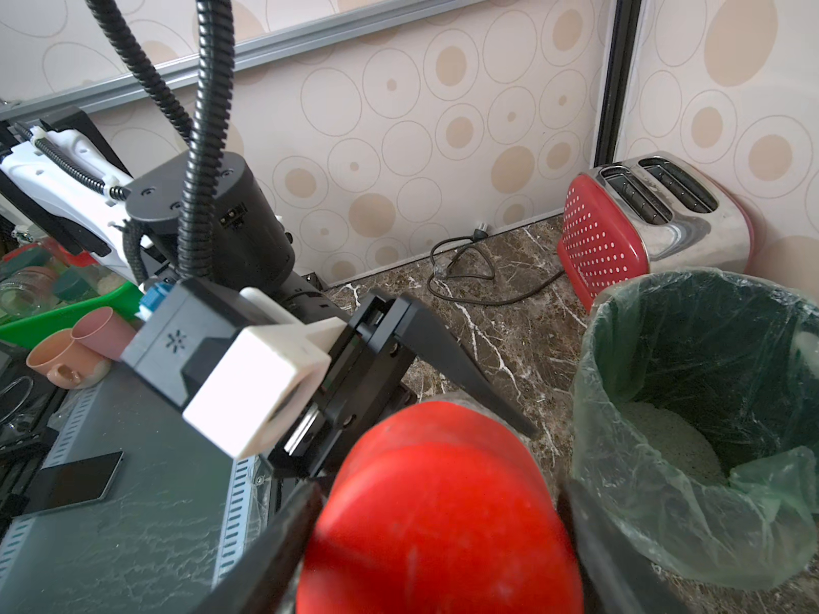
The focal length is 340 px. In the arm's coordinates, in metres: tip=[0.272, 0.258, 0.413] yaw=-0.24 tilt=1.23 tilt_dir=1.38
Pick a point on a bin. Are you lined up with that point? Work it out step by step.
Bin: at (694, 526)
Where the gripper would land if lowered vertically: (441, 500)
Gap right in the picture ≈ 0.128 m
Gap up in the picture ≈ 0.023 m (as if seen from straight overhead; perspective puts the point's pixel below the landing spot)
Picture right, in the arm's axes = (cos(yaw), sin(yaw)) = (cos(-0.24), sin(-0.24)) = (0.971, -0.238)
Picture up, in the arm's axes = (-sin(yaw), cos(yaw)) = (0.238, 0.971)
Move = gap right · picture right + gap up · picture up = 0.128 · (0.971, -0.238) + 0.023 · (0.238, 0.971) = (0.130, -0.008) m
New position = tip + move = (0.272, 0.258) + (0.130, -0.008) = (0.402, 0.250) m
Length of the move = √(0.130² + (-0.008)²) = 0.130 m
Lined up (within 0.02 m)? 0.130 ≥ 0.02, so no
